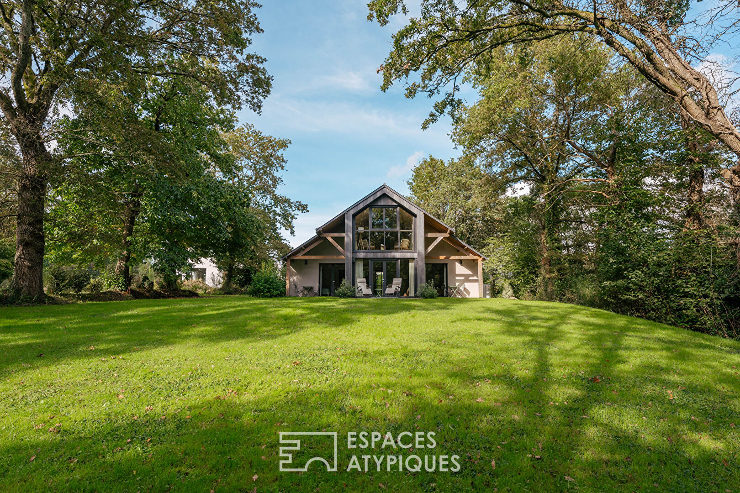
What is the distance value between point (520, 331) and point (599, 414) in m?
4.61

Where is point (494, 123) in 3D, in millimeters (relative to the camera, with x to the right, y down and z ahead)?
(6726, -6628, 16672)

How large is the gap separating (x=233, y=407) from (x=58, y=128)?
14100 millimetres

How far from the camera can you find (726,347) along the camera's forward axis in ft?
24.0

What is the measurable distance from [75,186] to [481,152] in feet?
66.3

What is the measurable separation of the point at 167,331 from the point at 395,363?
596cm

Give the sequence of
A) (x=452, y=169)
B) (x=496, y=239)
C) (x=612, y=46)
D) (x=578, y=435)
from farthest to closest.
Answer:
(x=452, y=169) → (x=496, y=239) → (x=612, y=46) → (x=578, y=435)

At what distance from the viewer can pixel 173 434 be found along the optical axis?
323 centimetres

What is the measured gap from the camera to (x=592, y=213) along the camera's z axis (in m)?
13.1

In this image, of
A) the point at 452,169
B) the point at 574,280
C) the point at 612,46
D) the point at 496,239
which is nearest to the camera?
the point at 612,46

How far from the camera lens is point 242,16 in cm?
1169

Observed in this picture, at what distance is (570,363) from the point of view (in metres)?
5.75

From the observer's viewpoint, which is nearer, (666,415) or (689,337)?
(666,415)

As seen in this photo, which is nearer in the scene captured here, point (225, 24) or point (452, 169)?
point (225, 24)

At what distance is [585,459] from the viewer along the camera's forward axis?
9.96 ft

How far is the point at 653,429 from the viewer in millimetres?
3604

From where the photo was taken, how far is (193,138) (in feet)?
51.8

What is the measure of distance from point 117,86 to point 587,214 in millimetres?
21648

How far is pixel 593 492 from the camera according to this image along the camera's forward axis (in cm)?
263

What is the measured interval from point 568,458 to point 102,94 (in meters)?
15.0

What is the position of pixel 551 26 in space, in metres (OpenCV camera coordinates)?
(3.87, -4.70, 6.62)

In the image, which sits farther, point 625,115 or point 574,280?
point 574,280

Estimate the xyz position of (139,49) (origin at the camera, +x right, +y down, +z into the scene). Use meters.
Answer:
(-7.52, -6.42, 10.11)
